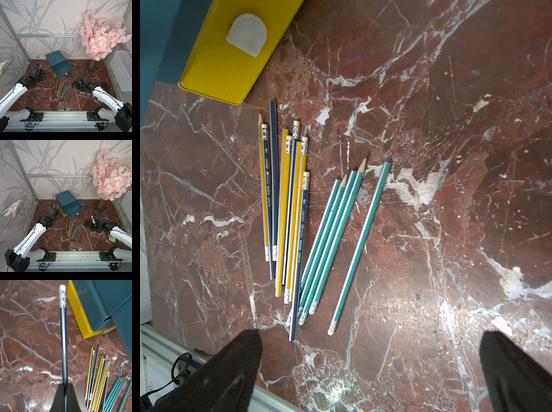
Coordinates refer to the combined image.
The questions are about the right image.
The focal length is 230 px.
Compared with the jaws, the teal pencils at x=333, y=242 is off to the left.
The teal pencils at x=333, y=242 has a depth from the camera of 9.9 in.
